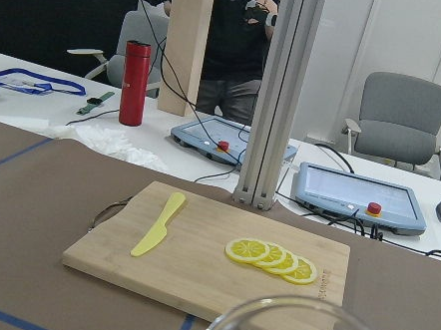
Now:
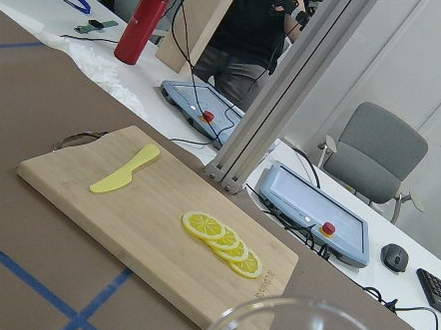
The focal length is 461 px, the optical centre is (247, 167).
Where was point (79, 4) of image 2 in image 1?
[73, 89]
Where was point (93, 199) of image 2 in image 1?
[137, 263]
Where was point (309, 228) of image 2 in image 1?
[354, 215]
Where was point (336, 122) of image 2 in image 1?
[351, 102]
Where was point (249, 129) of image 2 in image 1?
[259, 144]
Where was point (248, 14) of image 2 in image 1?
[228, 37]
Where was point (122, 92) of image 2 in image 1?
[137, 153]
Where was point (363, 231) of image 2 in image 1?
[410, 198]
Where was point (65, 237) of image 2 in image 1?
[124, 306]
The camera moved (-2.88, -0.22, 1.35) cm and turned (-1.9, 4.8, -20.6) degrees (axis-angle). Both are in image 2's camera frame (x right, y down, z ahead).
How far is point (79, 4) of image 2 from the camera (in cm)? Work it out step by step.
Same point in image 1: (73, 89)
Lens distortion: small
With the camera's turn undone = (73, 89) rotated by (1.9, -4.8, 20.6) degrees = (70, 5)
Disparity in x = 70 - 79 = -9 px, too small to triangulate
Depth by eye ≈ 137.5 cm
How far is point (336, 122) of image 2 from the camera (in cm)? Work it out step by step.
Same point in image 1: (351, 102)
Lens distortion: small
With the camera's turn undone = (351, 102) rotated by (1.9, -4.8, 20.6) degrees = (331, 121)
Disparity in x = 331 - 336 = -5 px, too small to triangulate
Depth by eye ≈ 260.5 cm
